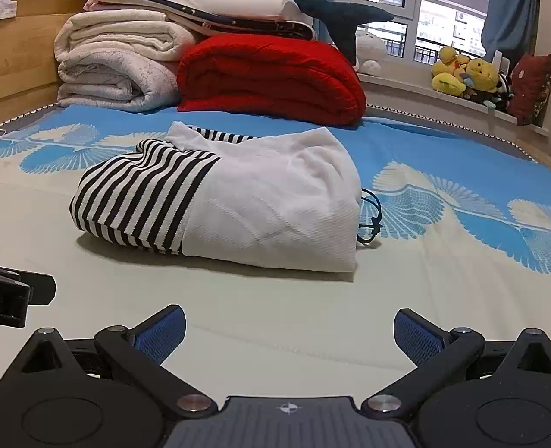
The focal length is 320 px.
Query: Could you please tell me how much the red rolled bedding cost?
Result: Sorry, the photo can't tell me.
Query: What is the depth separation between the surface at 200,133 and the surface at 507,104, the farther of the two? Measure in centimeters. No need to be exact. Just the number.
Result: 73
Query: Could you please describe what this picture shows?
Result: A black gripper is in front of a bed with a blue and cream cover, on which lies a white bag-like item with black stripes, with folded bedding and soft toys behind it.
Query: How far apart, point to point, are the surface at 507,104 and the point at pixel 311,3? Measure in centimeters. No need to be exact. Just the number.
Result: 109
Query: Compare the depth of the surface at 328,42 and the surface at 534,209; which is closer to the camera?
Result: surface at 534,209
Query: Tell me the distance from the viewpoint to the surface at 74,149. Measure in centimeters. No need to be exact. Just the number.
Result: 63
